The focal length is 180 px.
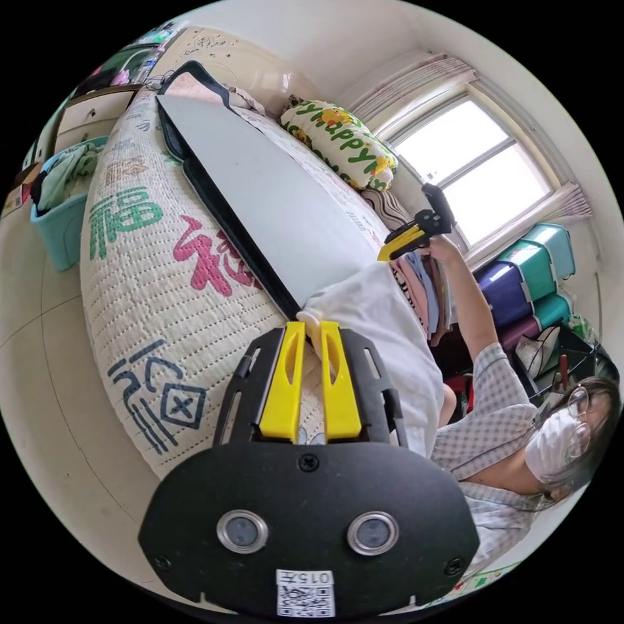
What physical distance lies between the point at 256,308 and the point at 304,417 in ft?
0.409

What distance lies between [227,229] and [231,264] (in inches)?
2.23

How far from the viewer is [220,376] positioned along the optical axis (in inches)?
5.37

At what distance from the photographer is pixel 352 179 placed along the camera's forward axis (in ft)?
4.413

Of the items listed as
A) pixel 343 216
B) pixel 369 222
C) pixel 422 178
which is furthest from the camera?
pixel 422 178

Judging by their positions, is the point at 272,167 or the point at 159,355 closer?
the point at 159,355

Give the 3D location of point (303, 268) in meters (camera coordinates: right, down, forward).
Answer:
(-0.013, -0.064, 0.267)

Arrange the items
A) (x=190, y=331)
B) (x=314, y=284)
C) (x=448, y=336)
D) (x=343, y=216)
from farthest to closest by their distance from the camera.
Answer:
(x=448, y=336) → (x=343, y=216) → (x=314, y=284) → (x=190, y=331)

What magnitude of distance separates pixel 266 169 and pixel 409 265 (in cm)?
66.8

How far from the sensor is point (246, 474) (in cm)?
3.9

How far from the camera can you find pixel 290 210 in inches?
13.31

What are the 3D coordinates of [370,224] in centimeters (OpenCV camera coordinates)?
(30.9, -46.4, 88.9)

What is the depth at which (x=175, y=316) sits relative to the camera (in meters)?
0.135

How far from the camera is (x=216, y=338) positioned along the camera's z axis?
5.93 inches

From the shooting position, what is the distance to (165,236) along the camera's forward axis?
6.11 inches

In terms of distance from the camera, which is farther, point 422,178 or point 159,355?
point 422,178

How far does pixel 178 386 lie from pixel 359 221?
0.849m

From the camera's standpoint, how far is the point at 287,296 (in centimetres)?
21.9

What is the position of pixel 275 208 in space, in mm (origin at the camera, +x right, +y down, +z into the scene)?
(-66, -188, 304)

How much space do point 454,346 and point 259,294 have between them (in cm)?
163.6

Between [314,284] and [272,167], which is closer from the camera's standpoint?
[314,284]

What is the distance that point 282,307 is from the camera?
0.216 metres

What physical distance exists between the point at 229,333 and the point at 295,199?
1.183 ft
